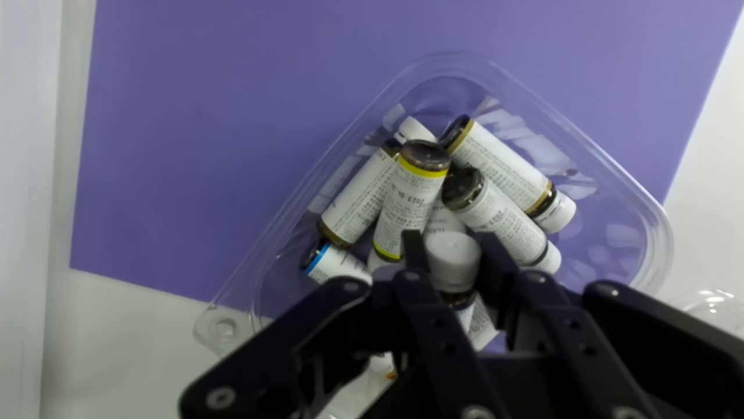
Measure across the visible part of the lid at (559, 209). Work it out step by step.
Real size: about 2.1 cm
Edge pixels: (543, 229), (570, 198)
Apparent size = sqrt((570 - 543)^2 + (229 - 198)^2) = 41 px
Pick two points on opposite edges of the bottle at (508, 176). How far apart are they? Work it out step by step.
Real size: about 8.1 cm
Edge pixels: (447, 128), (568, 223)
Apparent size = sqrt((568 - 447)^2 + (223 - 128)^2) = 154 px
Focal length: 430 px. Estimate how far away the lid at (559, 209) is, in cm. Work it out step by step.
Depth = focal length * real size / apparent size = 430 * 2.1 / 41 = 22.0 cm
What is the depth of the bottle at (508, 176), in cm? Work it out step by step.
Depth = focal length * real size / apparent size = 430 * 8.1 / 154 = 22.6 cm
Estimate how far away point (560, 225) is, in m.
0.22
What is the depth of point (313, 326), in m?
0.10
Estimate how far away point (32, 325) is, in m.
0.27
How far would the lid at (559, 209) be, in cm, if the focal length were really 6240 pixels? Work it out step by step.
Depth = focal length * real size / apparent size = 6240 * 2.1 / 41 = 319.6 cm
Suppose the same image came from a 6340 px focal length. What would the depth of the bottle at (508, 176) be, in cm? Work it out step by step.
Depth = focal length * real size / apparent size = 6340 * 8.1 / 154 = 333.5 cm
